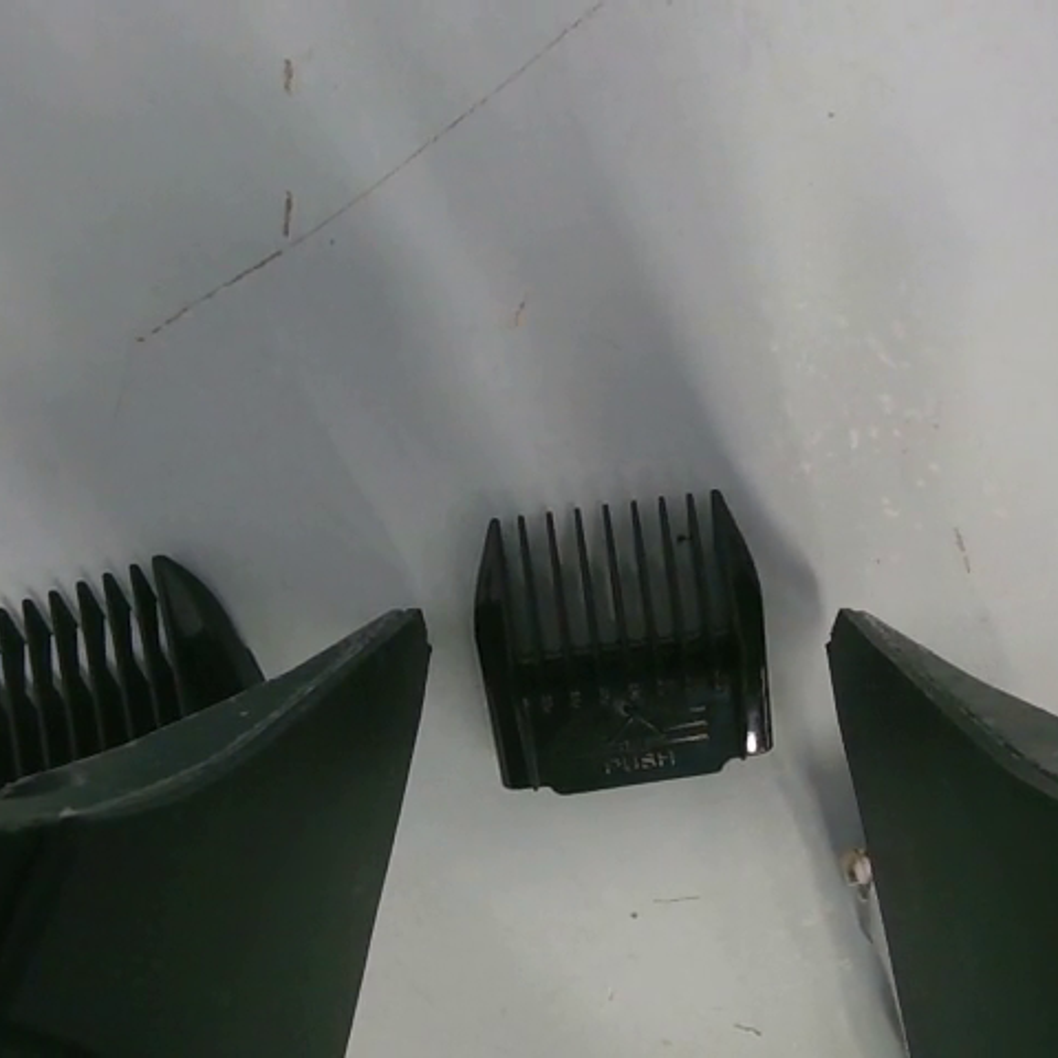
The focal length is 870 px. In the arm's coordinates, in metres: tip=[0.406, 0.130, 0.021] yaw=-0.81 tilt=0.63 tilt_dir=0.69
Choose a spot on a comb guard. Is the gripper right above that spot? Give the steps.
Comb guard: at (620, 673)
Spot straight below the gripper: (621, 617)
Error right in the image ~ 0.000 m
Error up in the image ~ -0.009 m
Image right, in the arm's axes = (cos(yaw), sin(yaw)) = (cos(-0.81), sin(-0.81)) = (0.689, -0.724)
Image up, in the arm's axes = (-sin(yaw), cos(yaw)) = (0.724, 0.689)
Move = error right * image right + error up * image up = 0.000 * (0.689, -0.724) + (-0.009) * (0.724, 0.689) = (-0.007, -0.006) m
Goal = tip + move = (0.406, 0.130) + (-0.007, -0.006) = (0.399, 0.124) m
Length of the move = sqrt((-0.007)**2 + (-0.006)**2) = 0.009 m
Lined up (within 0.02 m)? 0.009 < 0.02, so yes
